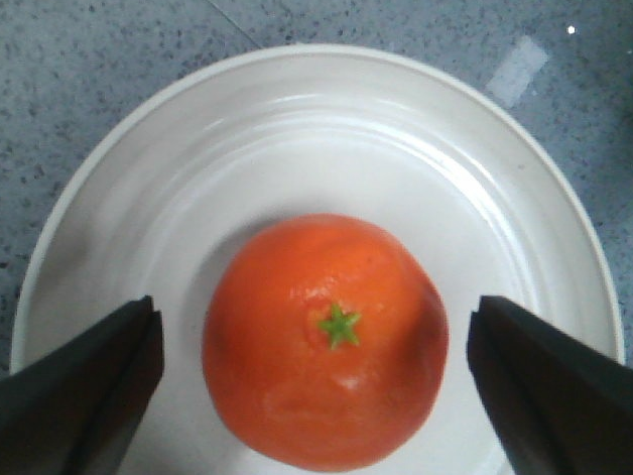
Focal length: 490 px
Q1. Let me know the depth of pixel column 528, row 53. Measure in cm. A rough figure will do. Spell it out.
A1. twenty-three centimetres

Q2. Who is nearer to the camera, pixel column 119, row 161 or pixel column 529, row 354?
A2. pixel column 529, row 354

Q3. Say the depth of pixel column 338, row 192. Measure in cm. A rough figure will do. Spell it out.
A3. nineteen centimetres

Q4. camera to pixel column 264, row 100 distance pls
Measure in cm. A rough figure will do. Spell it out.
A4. seventeen centimetres

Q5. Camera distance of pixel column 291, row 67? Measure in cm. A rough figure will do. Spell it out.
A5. seventeen centimetres

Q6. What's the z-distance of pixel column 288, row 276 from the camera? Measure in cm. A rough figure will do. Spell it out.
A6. thirteen centimetres

